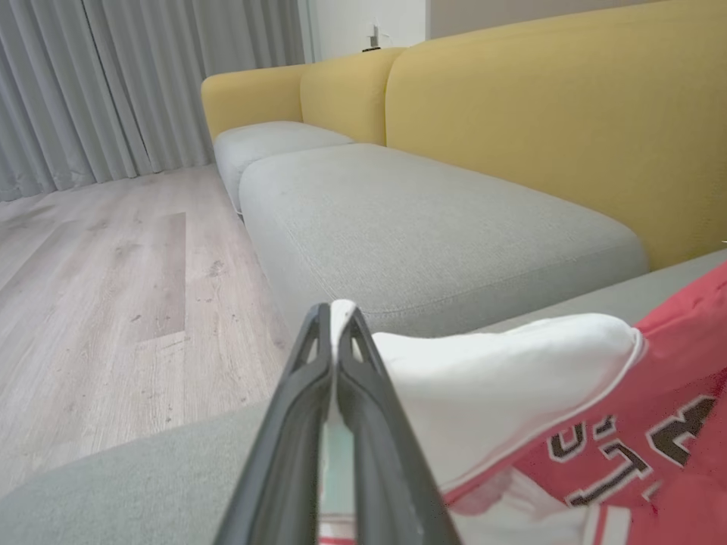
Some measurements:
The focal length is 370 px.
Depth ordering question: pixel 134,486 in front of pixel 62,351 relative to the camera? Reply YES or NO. YES
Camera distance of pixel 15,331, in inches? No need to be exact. 41 in
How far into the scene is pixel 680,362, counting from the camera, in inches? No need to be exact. 7 in
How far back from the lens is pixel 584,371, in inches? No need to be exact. 6 in
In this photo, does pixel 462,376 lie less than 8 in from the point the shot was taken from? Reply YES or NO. YES
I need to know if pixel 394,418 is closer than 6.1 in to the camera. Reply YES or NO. YES
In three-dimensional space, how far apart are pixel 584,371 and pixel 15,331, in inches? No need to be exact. 59 in
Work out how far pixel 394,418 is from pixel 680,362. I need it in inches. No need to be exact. 7 in
